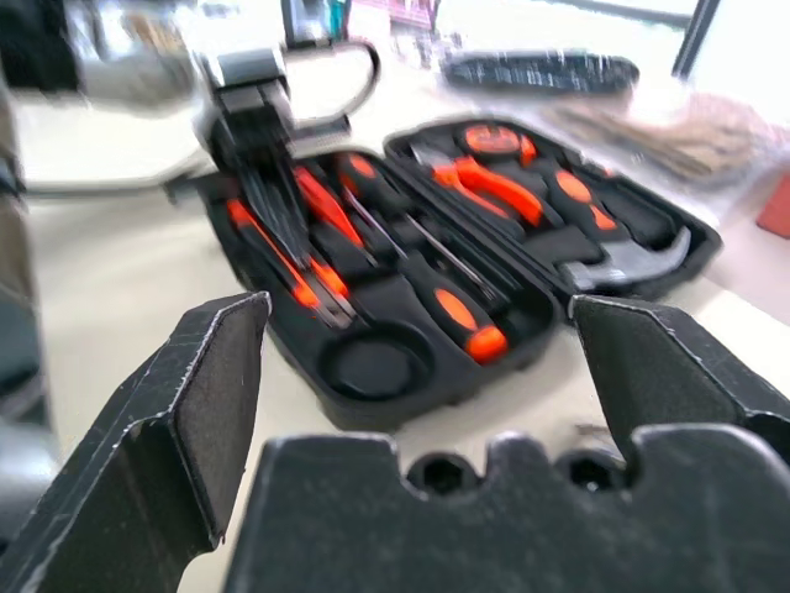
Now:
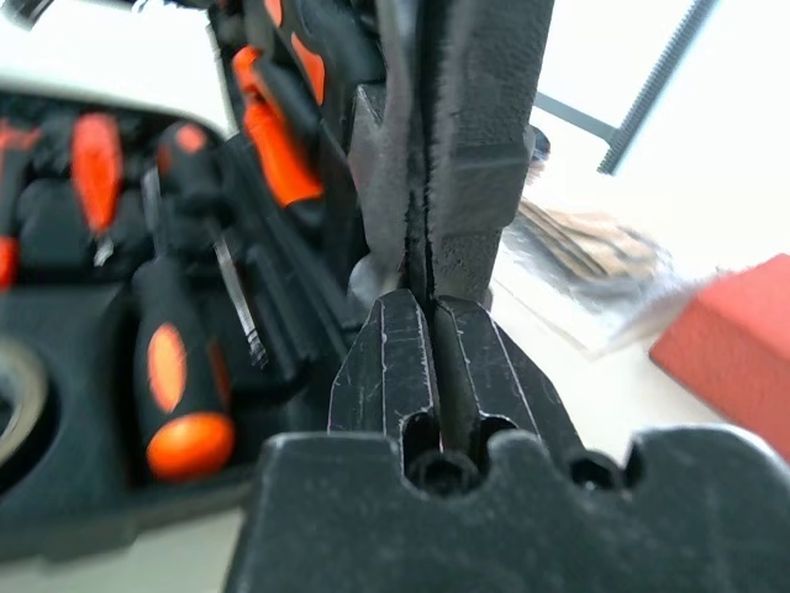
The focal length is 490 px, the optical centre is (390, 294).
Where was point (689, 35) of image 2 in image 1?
out of view
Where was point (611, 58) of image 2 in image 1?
out of view
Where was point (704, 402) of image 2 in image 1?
out of view
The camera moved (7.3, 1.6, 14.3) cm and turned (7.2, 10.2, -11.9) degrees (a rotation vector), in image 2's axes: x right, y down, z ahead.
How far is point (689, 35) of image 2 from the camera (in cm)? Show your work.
In image 1: out of view, so can't triangulate
Depth ≈ 73.5 cm
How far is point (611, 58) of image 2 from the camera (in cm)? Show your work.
In image 1: out of view, so can't triangulate
Depth ≈ 83.1 cm
